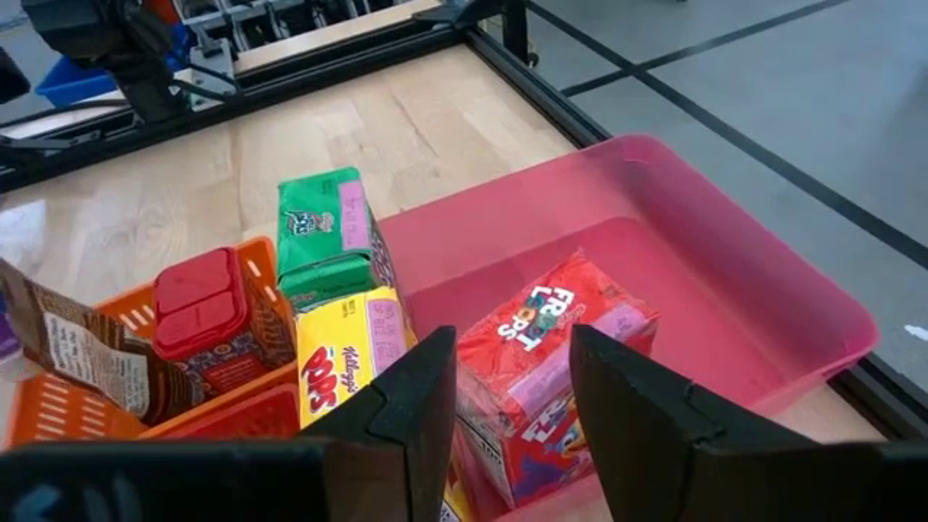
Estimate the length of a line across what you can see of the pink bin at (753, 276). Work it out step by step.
True span ≈ 23.2 cm
Edges: (418, 208), (867, 313)
Span in pixels = sqrt((867 - 418)^2 + (313 - 208)^2) = 461 px
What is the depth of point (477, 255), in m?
0.335
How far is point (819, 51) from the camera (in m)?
1.905
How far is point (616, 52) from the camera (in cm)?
212.4
